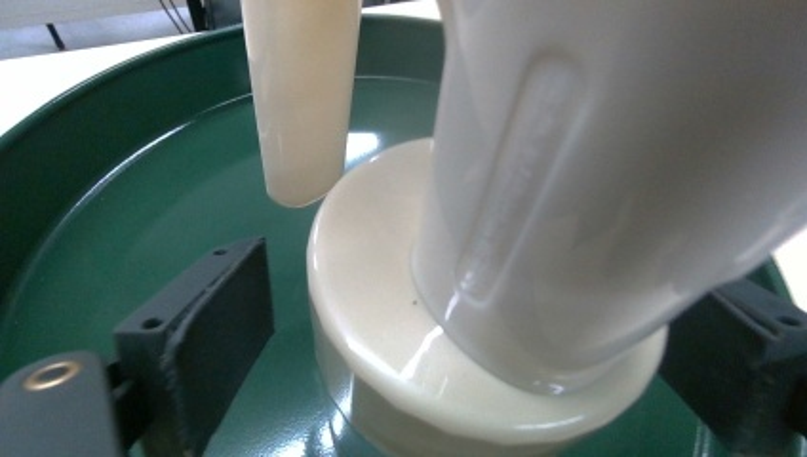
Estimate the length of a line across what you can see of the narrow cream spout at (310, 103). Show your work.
True span ≈ 2.2 cm
Opposite edges: (255, 103), (349, 103)
Span in the image = 349 - 255 = 94 px
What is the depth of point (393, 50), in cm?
28.0
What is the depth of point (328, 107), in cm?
9.9
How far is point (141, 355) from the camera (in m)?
0.070
